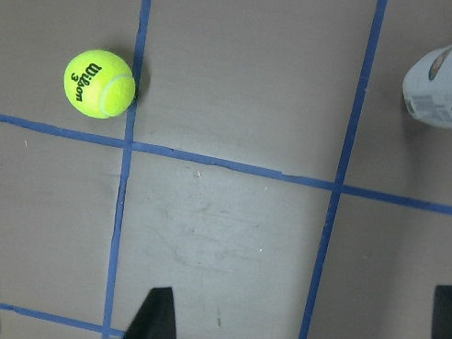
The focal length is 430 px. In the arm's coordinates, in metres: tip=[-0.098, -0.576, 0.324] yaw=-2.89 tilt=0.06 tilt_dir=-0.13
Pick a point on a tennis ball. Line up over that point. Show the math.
Tennis ball: at (100, 87)
Where the gripper would land: (304, 173)
Error right in the image ≈ -0.190 m
Error up in the image ≈ 0.091 m
Image right, in the arm's axes = (cos(yaw), sin(yaw)) = (cos(-2.89), sin(-2.89)) = (-0.969, -0.249)
Image up, in the arm's axes = (-sin(yaw), cos(yaw)) = (0.249, -0.969)
Move = error right × image right + error up × image up = -0.190 × (-0.969, -0.249) + 0.091 × (0.249, -0.969) = (0.207, -0.041) m
New position = tip + move = (-0.098, -0.576) + (0.207, -0.041) = (0.109, -0.617) m
Distance to move = √(0.207² + (-0.041)²) = 0.211 m
Lined up already (within 0.02 m)? 0.211 ≥ 0.02, so no
